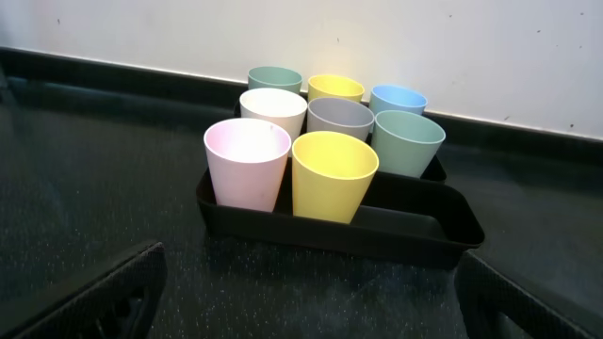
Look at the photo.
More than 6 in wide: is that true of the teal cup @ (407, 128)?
no
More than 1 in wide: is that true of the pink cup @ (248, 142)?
yes
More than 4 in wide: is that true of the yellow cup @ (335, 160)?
no
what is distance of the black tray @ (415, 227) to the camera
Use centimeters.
The black tray @ (415, 227) sits about 33.1 cm away.
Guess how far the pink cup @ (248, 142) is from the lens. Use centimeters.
It's 29.8 cm away.
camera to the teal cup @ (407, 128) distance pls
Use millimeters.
It's roughly 362 mm from the lens.
